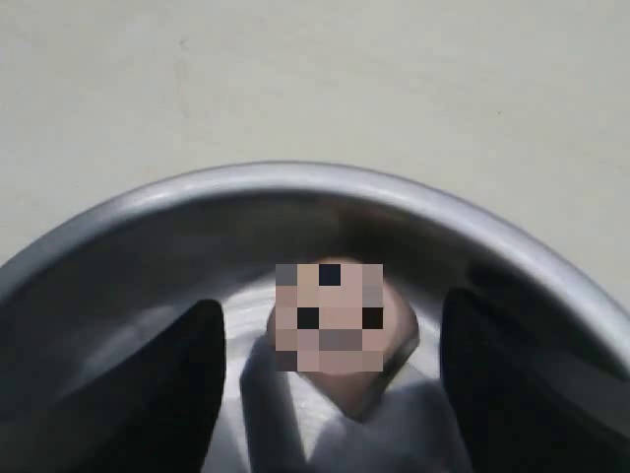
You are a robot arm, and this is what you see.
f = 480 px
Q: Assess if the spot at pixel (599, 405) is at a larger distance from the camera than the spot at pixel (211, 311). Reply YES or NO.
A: NO.
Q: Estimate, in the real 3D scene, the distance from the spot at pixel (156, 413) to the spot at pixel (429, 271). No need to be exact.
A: 0.07 meters.
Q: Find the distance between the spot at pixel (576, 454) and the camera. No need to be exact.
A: 0.06 meters.
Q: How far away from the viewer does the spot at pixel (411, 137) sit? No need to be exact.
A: 0.16 meters.
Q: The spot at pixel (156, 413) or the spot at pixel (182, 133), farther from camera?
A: The spot at pixel (182, 133).
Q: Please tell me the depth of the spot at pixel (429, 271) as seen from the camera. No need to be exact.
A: 0.12 meters.
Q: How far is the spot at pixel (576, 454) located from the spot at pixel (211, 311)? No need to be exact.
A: 0.07 meters.
